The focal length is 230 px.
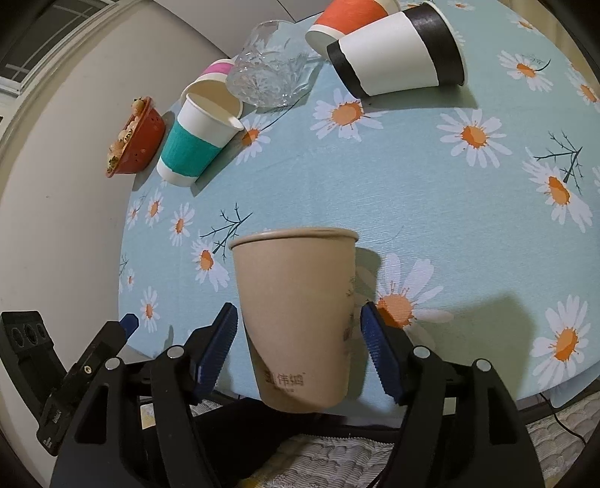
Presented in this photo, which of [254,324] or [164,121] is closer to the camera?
[254,324]

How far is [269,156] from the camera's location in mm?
199

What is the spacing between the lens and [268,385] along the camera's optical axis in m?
0.10

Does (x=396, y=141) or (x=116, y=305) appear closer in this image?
(x=396, y=141)

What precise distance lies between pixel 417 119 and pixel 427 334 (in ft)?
0.48

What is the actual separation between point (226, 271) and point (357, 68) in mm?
193

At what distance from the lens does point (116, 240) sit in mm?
557

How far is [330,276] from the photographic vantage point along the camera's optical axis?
9.5cm

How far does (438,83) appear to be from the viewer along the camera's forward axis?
0.11 metres

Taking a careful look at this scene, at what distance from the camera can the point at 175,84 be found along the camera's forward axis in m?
0.80

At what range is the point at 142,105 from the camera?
334 millimetres

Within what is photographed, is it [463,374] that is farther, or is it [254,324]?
[254,324]

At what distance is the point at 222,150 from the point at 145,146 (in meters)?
0.23

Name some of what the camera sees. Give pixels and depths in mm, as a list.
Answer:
- beige paper cup [300,320]: 91 mm

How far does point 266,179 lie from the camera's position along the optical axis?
194mm

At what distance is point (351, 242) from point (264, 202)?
0.350ft

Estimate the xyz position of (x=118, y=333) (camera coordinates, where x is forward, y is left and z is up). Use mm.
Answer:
(104, 115, -56)

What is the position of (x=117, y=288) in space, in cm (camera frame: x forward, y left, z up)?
(53.7, 56.1, -13.3)
